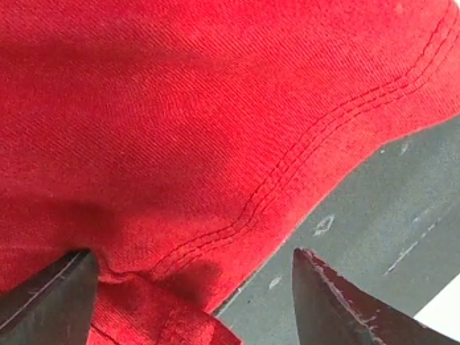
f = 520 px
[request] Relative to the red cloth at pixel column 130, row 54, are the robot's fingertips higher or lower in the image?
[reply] lower
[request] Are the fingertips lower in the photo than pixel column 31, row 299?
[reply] no
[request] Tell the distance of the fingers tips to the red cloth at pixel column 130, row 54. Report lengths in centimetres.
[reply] 6.1
